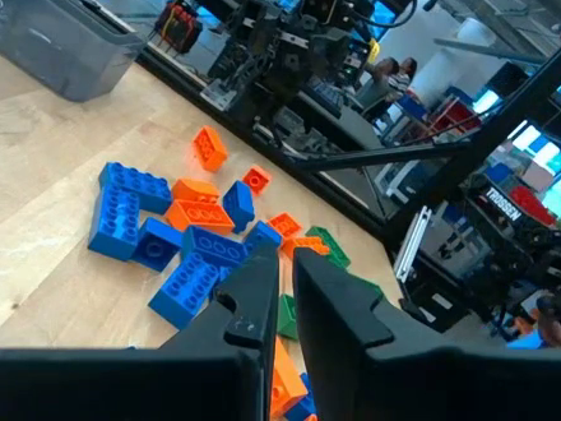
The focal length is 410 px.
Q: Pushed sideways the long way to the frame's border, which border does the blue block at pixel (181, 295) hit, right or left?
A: right
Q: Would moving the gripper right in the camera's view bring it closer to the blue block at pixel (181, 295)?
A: no
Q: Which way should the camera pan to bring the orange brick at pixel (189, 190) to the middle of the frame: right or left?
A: left
